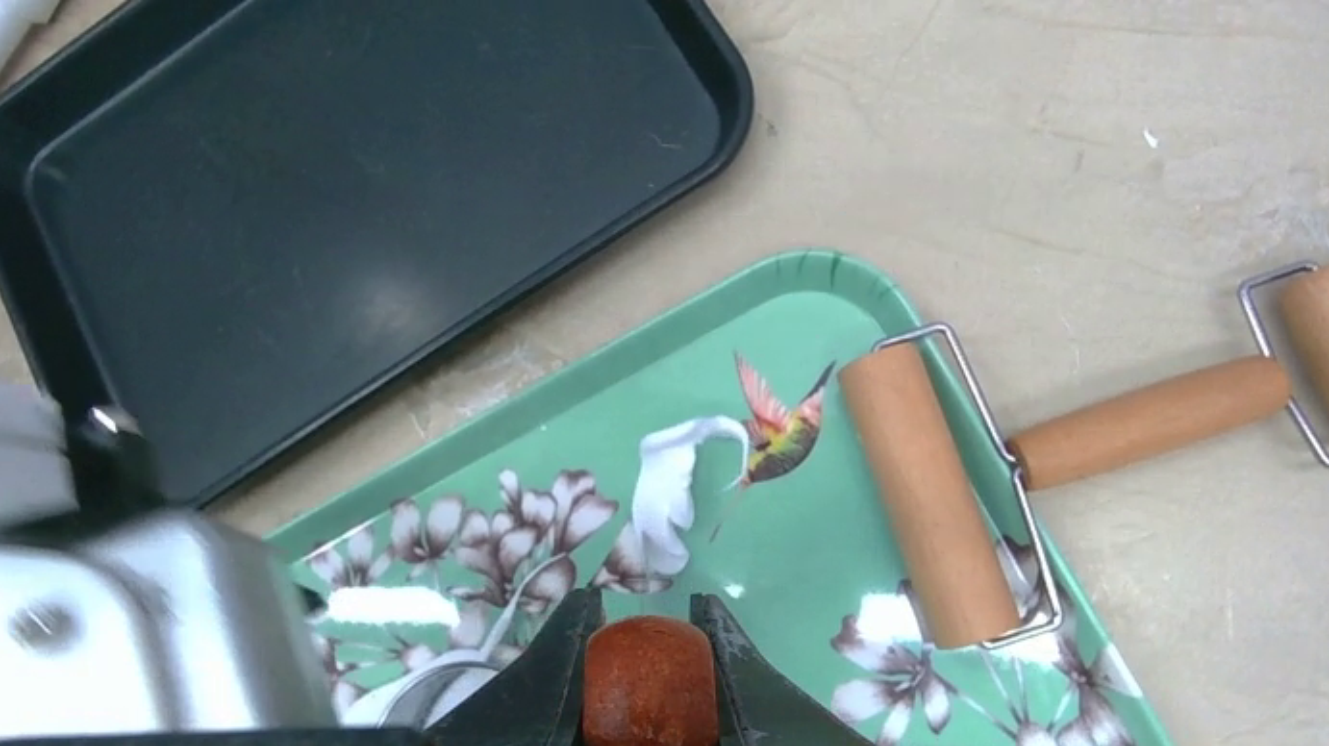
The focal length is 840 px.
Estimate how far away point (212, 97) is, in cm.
40.9
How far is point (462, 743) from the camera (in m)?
0.079
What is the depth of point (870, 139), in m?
0.340
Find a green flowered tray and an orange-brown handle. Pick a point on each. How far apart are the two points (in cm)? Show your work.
Green flowered tray: at (479, 529), depth ≈ 35.4 cm
Orange-brown handle: at (1187, 408), depth ≈ 28.3 cm
Offset across the image ≈ 26.1 cm
Depth offset = 35.4 − 28.3 = 7.1 cm
Total distance = √(offset across the image² + depth offset²) = √(26.1² + 7.1²) = 27.0 cm
